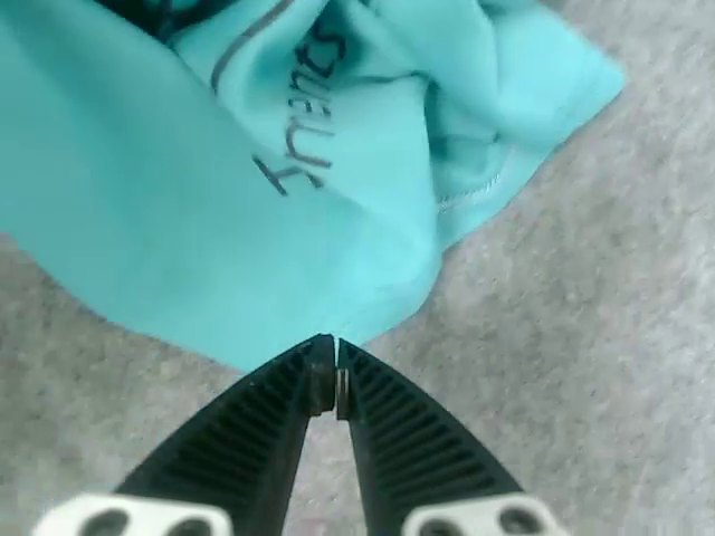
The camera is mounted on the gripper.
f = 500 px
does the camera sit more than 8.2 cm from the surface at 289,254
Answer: Yes.
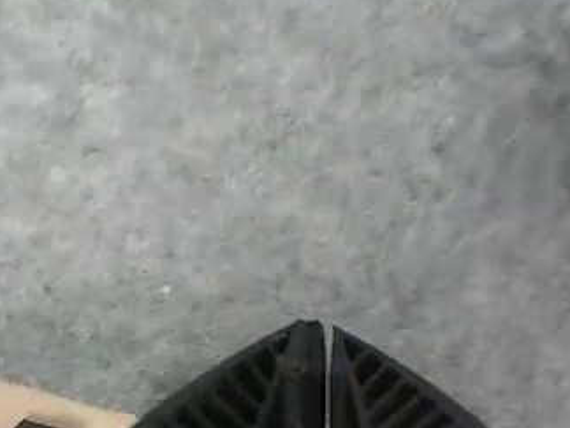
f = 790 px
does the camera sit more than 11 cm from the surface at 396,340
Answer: Yes.
